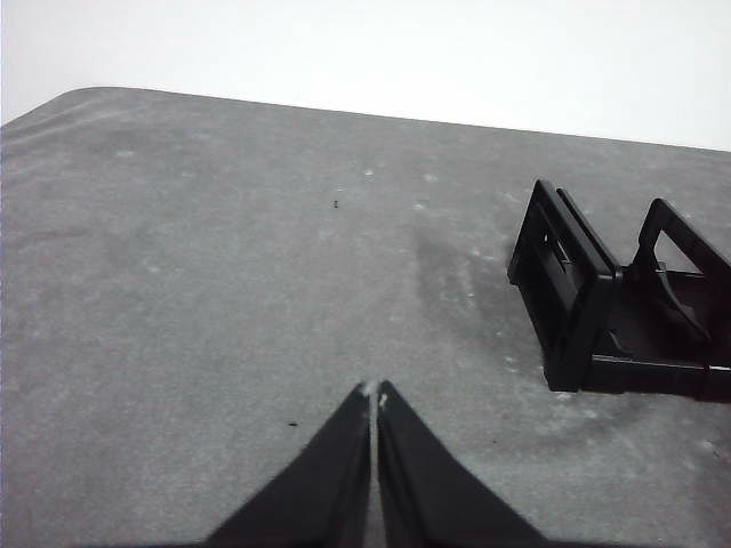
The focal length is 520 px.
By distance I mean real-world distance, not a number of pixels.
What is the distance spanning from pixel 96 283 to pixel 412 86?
1.611 ft

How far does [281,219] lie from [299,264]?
7.0 cm

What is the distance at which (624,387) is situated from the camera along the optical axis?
299 millimetres

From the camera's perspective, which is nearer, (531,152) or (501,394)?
(501,394)

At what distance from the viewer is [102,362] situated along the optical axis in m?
0.28

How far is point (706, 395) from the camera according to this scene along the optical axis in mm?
300

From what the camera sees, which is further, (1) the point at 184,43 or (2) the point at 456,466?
(1) the point at 184,43

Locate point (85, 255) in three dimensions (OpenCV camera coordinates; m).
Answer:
(-0.200, -0.013, 0.360)

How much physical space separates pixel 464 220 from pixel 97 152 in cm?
35.9

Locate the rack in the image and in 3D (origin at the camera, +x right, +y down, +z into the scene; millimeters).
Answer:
(571, 297), at (112, 13, 296)

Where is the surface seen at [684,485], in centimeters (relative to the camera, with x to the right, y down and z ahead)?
(15.0, 10.2, 25.1)

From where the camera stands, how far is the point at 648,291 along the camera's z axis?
371mm

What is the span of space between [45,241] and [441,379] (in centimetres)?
29.3

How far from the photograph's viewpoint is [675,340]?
0.33 meters

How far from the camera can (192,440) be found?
243 millimetres

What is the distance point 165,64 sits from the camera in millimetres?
678

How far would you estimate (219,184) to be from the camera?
475 mm

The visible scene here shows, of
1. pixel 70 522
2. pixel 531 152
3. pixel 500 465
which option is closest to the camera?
pixel 70 522
